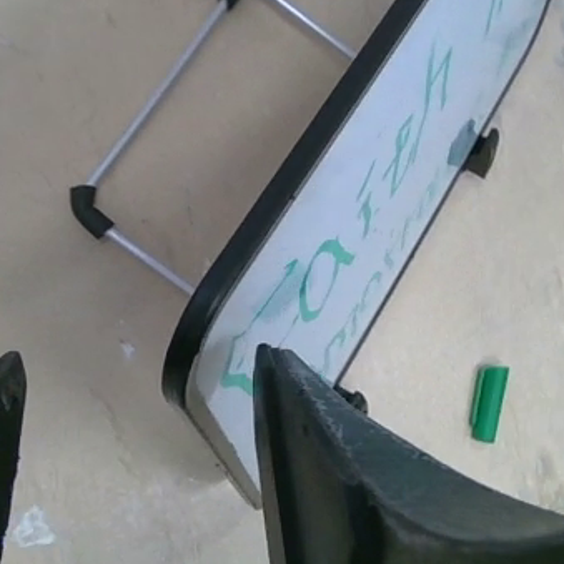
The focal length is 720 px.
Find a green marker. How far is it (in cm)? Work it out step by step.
Position in the image: (489, 383)
Edge pixels: (479, 441), (494, 366)
Span in the image = √((494 − 479)² + (441 − 366)²) = 76 px
Physical span ≈ 4.1 cm
Depth = focal length × physical span ÷ span in the image = 720 × 4.1 ÷ 76 = 38.8 cm
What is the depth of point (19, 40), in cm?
32.6
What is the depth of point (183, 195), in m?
0.34
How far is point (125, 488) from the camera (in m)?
0.32
